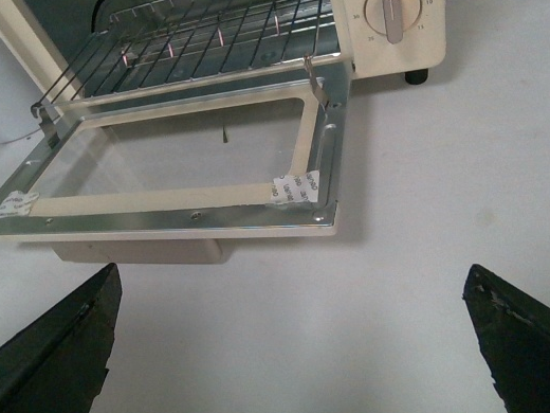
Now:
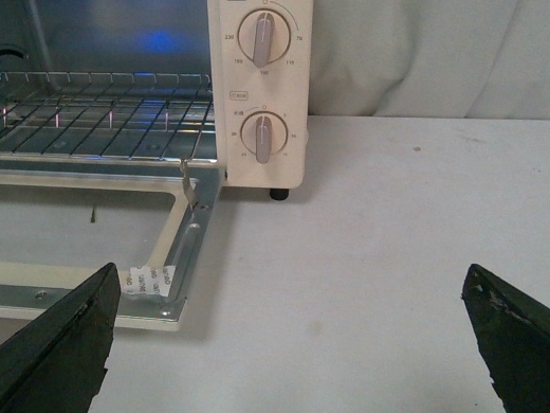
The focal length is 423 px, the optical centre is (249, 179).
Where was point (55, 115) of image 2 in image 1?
[167, 45]
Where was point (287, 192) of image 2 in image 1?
[426, 72]
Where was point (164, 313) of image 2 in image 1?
[317, 219]
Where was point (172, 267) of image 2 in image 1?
[316, 172]
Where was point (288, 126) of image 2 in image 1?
out of view
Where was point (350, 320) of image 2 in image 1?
[529, 203]
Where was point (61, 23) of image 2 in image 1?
out of view
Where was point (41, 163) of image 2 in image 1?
[167, 94]
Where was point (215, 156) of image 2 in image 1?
[337, 49]
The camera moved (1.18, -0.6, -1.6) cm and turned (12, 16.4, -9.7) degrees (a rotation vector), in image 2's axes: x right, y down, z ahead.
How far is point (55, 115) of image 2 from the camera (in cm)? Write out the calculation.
Same point in image 1: (167, 45)
Lens distortion: small
With the camera's turn undone = (167, 45) rotated by (-12, -16.4, 9.7) degrees = (56, 107)
Parallax in y = 107 - 115 = -8 px, too small to triangulate
Estimated depth ~ 45.3 cm
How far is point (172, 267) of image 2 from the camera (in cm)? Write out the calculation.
Same point in image 1: (316, 172)
Lens distortion: small
With the camera's turn undone = (316, 172) rotated by (-12, -16.4, 9.7) degrees = (187, 263)
Parallax in x = 187 - 172 = 15 px
Pixels from centre = 187 - 249 = -62 px
Depth = (focal length * move right - pixels from centre * move ahead) / parallax = (423 * 1.18 - (-62) * (-1.6)) / 15 = (499.14 - 99.2) / 15 = 399.94 / 15 = 26.7 cm
